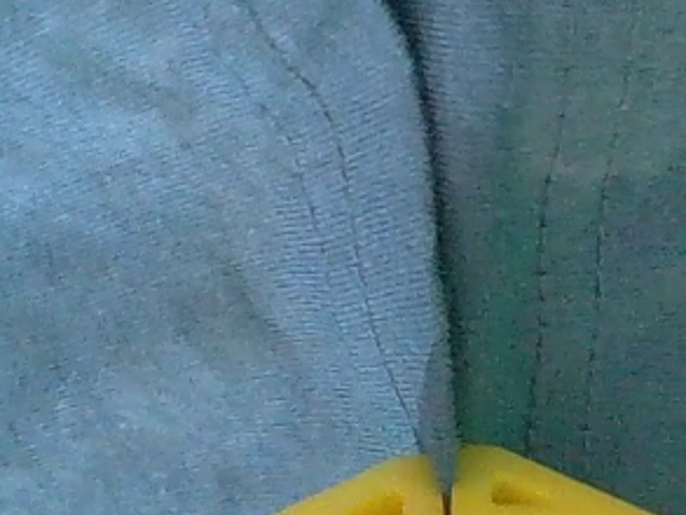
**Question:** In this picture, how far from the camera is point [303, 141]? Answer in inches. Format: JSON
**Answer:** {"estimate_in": 4}

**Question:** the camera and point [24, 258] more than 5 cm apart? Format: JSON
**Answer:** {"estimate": true}

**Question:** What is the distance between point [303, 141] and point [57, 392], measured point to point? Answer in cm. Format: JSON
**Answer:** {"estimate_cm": 5}

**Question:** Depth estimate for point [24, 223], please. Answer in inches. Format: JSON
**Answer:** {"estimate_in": 5}

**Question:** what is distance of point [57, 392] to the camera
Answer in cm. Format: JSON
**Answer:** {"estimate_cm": 13}

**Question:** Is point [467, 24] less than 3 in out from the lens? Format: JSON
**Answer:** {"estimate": false}

